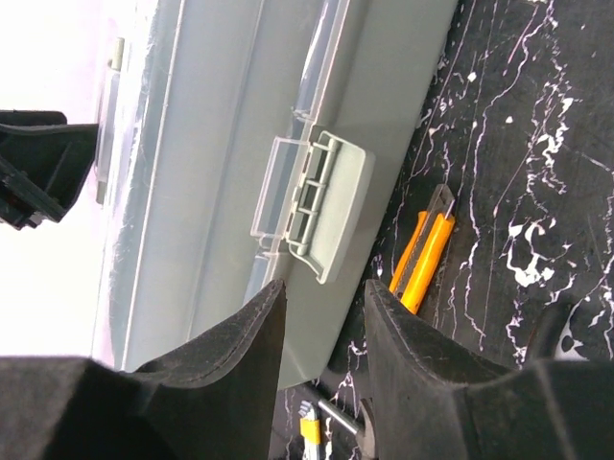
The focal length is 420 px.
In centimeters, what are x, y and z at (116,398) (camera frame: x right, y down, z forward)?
(-1.8, 1.6, 4.1)

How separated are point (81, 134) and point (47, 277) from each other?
1.460ft

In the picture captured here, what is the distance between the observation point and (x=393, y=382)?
0.284ft

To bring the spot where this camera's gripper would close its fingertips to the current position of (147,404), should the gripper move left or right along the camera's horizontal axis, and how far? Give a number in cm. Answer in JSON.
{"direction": "left", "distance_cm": 1.7}

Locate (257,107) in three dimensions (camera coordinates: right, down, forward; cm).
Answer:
(-3.1, -7.8, 26.8)

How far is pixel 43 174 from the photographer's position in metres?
0.30

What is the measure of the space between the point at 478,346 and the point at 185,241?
214mm

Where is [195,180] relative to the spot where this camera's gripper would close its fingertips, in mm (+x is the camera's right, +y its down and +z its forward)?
(-72, -51, 125)

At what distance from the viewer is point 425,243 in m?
0.31

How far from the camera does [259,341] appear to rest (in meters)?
0.10

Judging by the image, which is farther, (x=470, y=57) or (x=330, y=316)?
(x=330, y=316)

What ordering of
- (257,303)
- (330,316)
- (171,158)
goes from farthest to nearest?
(330,316) → (171,158) → (257,303)

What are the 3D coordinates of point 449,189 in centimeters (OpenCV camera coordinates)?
(10.7, -3.1, 30.7)

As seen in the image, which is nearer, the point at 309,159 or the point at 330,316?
the point at 309,159

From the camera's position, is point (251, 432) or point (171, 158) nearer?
point (251, 432)

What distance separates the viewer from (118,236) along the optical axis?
27.8cm

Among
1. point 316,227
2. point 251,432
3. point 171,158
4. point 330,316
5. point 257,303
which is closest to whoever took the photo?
point 251,432

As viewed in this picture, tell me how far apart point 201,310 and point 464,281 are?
0.637ft

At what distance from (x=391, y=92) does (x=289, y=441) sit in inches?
15.60

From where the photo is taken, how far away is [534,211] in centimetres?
25.2

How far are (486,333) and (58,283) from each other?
0.66 metres

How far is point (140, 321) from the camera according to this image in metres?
0.30

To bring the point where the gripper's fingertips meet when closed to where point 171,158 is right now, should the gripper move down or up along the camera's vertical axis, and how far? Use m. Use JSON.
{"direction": "up", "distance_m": 0.064}

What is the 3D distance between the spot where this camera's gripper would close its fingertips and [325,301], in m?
0.23

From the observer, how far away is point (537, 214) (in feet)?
0.82

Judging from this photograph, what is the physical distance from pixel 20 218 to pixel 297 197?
188mm

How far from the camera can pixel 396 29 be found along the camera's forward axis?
290 millimetres
